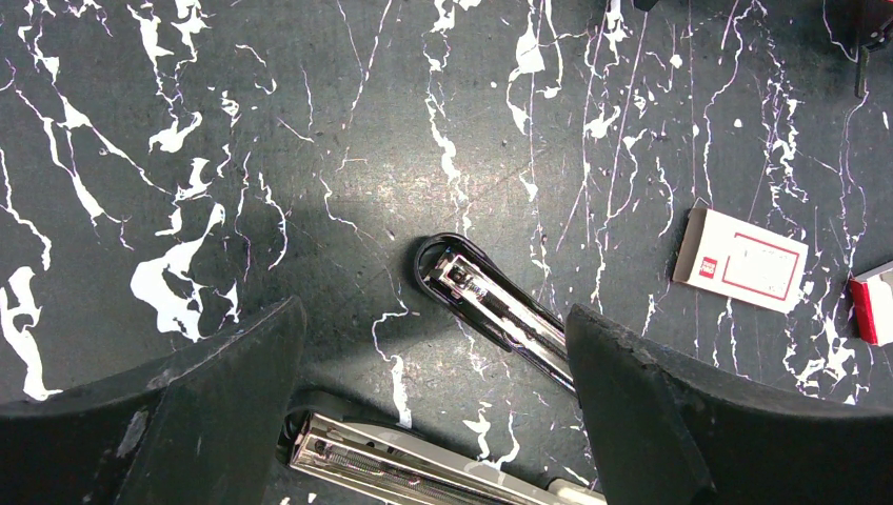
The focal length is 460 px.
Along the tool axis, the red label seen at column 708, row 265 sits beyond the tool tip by six centimetres.
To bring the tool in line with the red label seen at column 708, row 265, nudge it right.
